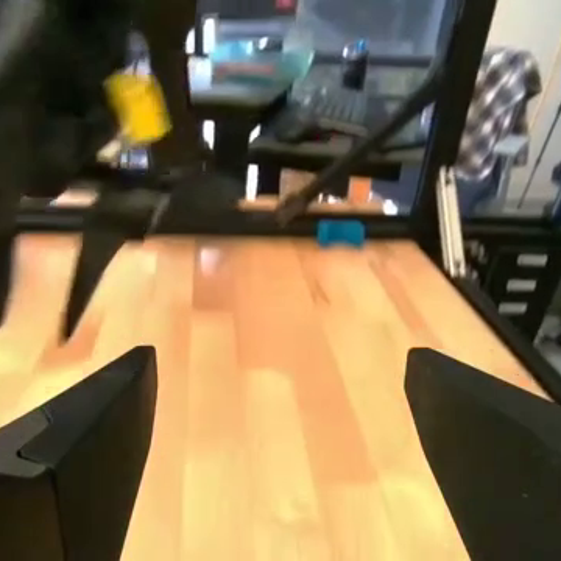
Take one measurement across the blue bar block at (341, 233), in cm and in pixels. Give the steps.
Real span ≈ 6.5 cm
Opposite edges: (318, 233), (363, 233)
Span in the image = 363 − 318 = 45 px
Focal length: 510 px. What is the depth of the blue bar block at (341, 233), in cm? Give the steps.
Depth = focal length × real span ÷ span in the image = 510 × 6.5 ÷ 45 = 73.7 cm
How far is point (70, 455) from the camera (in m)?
0.064
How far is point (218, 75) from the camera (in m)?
1.166
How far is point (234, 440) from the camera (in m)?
0.396
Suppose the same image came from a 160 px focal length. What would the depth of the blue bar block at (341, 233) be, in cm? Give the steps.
Depth = focal length × real span ÷ span in the image = 160 × 6.5 ÷ 45 = 23.1 cm
